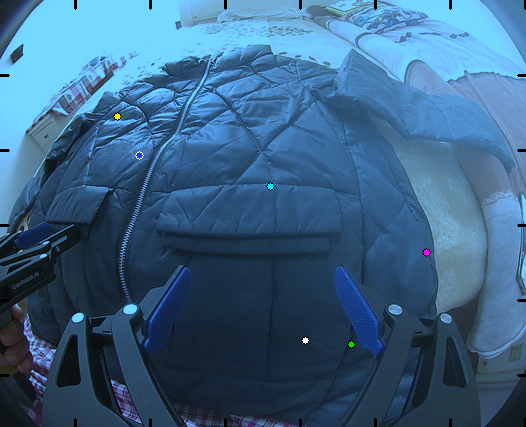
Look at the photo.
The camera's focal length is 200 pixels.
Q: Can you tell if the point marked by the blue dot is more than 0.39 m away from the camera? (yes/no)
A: no
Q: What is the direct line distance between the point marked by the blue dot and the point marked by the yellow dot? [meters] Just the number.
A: 0.179
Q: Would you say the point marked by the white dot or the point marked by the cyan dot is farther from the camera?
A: point marked by the cyan dot
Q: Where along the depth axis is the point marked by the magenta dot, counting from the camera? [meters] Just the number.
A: 0.130
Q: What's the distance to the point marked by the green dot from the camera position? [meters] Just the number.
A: 0.120
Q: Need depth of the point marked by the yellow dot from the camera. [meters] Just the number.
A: 0.262
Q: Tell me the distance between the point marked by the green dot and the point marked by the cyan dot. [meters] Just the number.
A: 0.140
